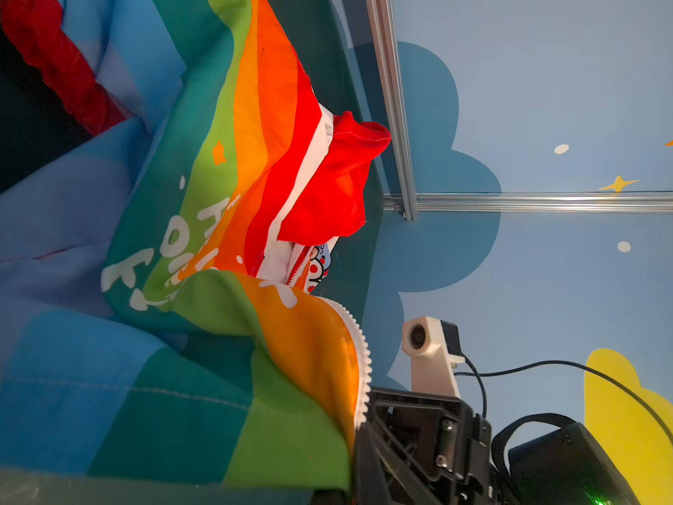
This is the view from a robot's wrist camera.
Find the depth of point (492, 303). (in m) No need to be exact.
0.64 m

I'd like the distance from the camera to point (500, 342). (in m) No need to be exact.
0.61 m

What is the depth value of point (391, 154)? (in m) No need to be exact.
0.66 m

